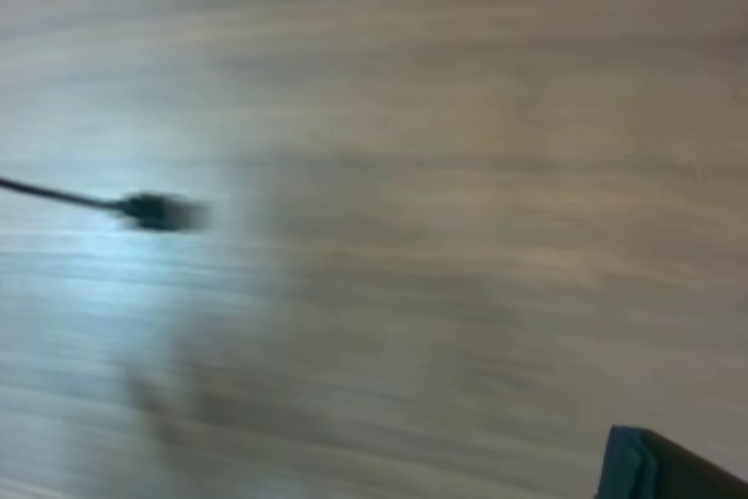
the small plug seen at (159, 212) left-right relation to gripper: Left
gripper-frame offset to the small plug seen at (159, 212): Left 8.5 cm; down 7.2 cm; forward 25.4 cm
